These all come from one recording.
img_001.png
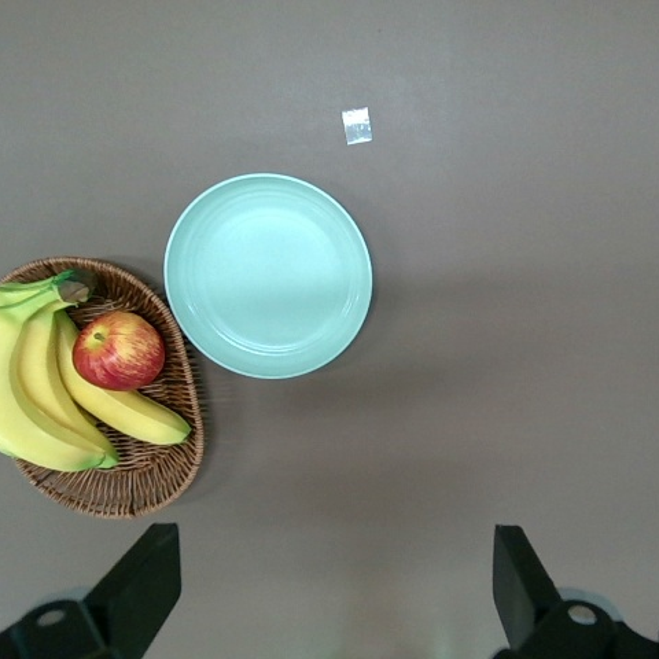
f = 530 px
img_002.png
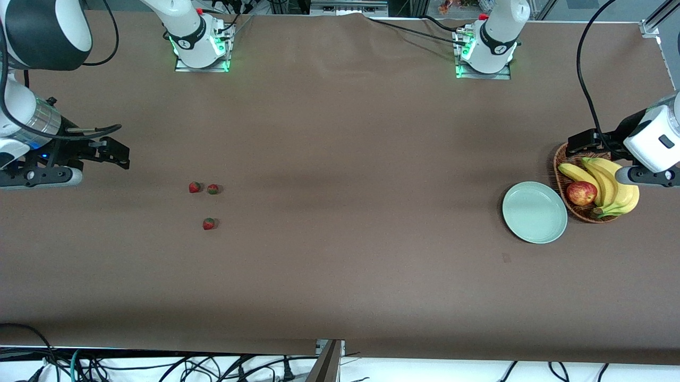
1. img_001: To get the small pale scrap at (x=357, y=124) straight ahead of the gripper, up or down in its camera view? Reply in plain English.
That's a move up.
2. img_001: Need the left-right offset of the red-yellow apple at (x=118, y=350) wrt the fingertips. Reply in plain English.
22.1 centimetres left, more or less.
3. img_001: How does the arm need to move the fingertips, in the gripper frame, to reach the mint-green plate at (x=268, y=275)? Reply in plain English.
The move is 9.3 centimetres left, 9.0 centimetres up and 37.2 centimetres forward.
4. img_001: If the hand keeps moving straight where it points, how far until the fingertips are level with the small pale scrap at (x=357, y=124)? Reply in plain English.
Approx. 35.1 centimetres.
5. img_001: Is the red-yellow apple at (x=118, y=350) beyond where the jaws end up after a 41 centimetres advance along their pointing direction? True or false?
False
